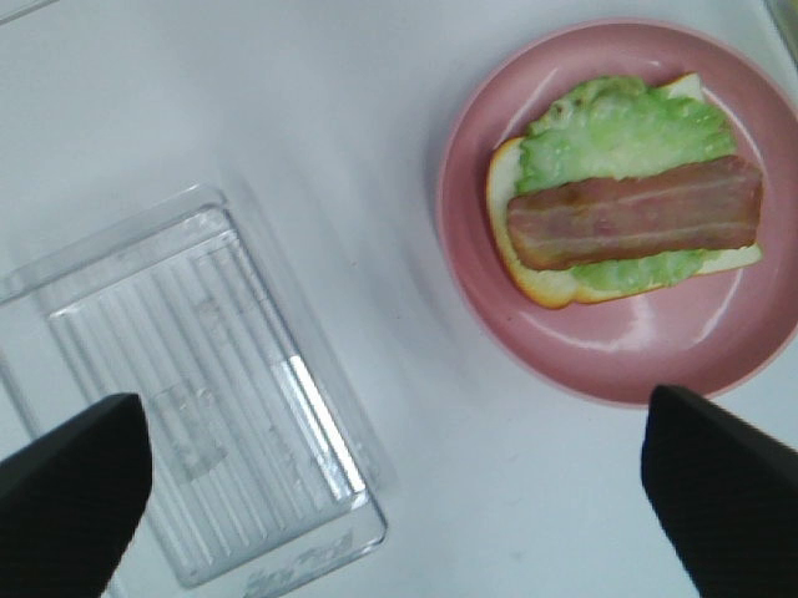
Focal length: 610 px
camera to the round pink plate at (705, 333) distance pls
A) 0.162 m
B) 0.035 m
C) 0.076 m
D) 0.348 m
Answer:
D
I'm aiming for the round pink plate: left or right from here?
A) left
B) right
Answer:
B
